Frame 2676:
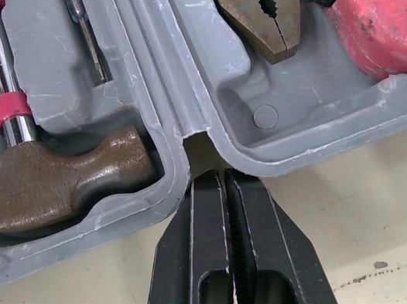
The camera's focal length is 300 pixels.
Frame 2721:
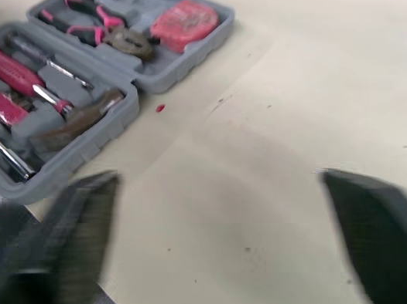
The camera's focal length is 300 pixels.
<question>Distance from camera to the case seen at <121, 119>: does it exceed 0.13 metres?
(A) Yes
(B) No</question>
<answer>A</answer>
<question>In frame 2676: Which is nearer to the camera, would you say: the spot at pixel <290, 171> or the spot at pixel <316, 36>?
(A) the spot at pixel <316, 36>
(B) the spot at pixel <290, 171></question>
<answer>B</answer>
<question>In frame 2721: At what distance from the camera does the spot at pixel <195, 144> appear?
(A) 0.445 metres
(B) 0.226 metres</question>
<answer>B</answer>
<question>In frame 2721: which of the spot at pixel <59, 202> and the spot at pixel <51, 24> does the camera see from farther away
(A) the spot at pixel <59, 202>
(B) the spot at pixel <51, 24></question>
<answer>B</answer>
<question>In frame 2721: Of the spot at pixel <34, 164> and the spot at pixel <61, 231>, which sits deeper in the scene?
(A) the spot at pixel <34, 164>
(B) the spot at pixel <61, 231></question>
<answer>A</answer>
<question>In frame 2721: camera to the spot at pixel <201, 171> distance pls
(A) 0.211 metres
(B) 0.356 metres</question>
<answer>A</answer>
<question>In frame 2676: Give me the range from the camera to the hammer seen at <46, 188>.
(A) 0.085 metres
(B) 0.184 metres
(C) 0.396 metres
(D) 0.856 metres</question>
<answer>A</answer>
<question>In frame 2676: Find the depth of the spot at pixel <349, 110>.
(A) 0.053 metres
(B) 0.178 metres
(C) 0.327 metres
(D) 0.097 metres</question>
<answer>D</answer>
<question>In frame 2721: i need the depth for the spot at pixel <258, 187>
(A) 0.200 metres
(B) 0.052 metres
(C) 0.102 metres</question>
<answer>A</answer>
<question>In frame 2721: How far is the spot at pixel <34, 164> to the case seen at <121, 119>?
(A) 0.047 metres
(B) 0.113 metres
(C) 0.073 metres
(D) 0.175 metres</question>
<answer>C</answer>
